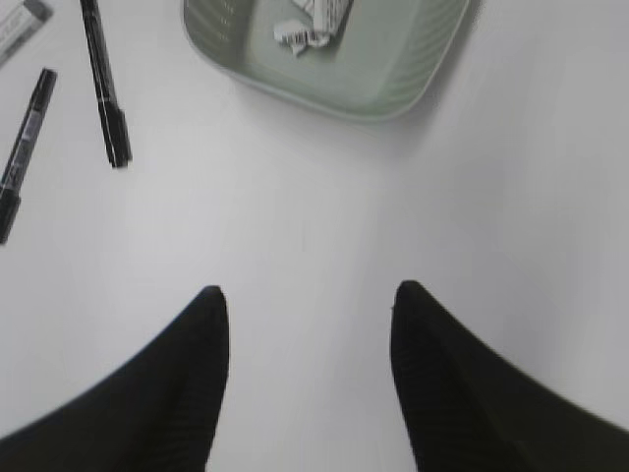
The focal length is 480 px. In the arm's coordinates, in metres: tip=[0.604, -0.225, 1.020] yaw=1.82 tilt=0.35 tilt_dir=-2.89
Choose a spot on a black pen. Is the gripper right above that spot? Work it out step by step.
Black pen: at (112, 117)
Spot straight below the gripper: (305, 225)
Error right in the image ~ -0.137 m
Error up in the image ~ 0.078 m
Image right, in the arm's axes = (cos(yaw), sin(yaw)) = (cos(1.82), sin(1.82)) = (-0.247, 0.969)
Image up, in the arm's axes = (-sin(yaw), cos(yaw)) = (-0.969, -0.247)
Move = error right * image right + error up * image up = -0.137 * (-0.247, 0.969) + 0.078 * (-0.969, -0.247) = (-0.042, -0.152) m
New position = tip + move = (0.604, -0.225) + (-0.042, -0.152) = (0.562, -0.377) m
Distance to move = sqrt((-0.042)**2 + (-0.152)**2) = 0.158 m
Lined up (within 0.02 m)? 0.158 >= 0.02, so no
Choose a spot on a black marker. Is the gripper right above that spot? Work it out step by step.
Black marker: at (12, 181)
Spot straight below the gripper: (305, 225)
Error right in the image ~ -0.208 m
Error up in the image ~ 0.032 m
Image right, in the arm's axes = (cos(yaw), sin(yaw)) = (cos(1.82), sin(1.82)) = (-0.247, 0.969)
Image up, in the arm's axes = (-sin(yaw), cos(yaw)) = (-0.969, -0.247)
Move = error right * image right + error up * image up = -0.208 * (-0.247, 0.969) + 0.032 * (-0.969, -0.247) = (0.020, -0.209) m
New position = tip + move = (0.604, -0.225) + (0.020, -0.209) = (0.624, -0.434) m
Distance to move = sqrt(0.020**2 + (-0.209)**2) = 0.210 m
Lined up (within 0.02 m)? 0.210 >= 0.02, so no
